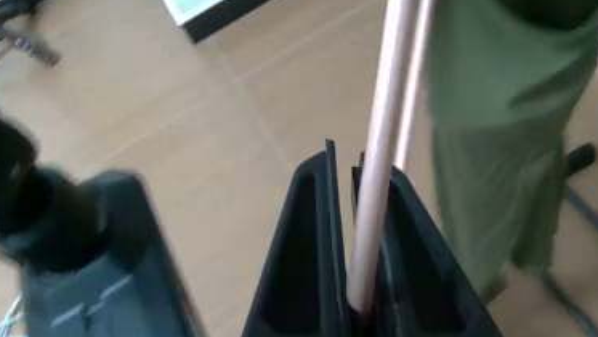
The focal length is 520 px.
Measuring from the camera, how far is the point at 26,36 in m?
2.111

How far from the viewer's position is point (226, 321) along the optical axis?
1192 millimetres

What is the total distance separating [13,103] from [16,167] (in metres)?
1.785

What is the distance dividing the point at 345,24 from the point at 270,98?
318 mm

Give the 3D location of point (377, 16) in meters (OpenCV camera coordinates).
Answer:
(0.231, -0.440, 1.536)

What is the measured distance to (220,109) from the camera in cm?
156.8

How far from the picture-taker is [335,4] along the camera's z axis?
1.625m

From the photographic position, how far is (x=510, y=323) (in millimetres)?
982

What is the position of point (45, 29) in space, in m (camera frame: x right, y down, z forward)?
(-1.018, -0.557, 2.142)

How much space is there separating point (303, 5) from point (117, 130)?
710mm

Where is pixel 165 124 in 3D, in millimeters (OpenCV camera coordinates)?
(-406, -134, 1619)

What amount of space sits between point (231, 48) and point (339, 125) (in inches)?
20.77

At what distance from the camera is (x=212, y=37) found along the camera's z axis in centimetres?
176.0

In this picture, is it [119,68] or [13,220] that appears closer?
[13,220]

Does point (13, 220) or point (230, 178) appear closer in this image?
point (13, 220)

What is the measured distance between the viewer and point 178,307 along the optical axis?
439mm

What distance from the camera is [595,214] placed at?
100.3 cm

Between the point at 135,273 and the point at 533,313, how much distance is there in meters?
0.805

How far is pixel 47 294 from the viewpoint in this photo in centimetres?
47.4

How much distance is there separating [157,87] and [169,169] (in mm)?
351
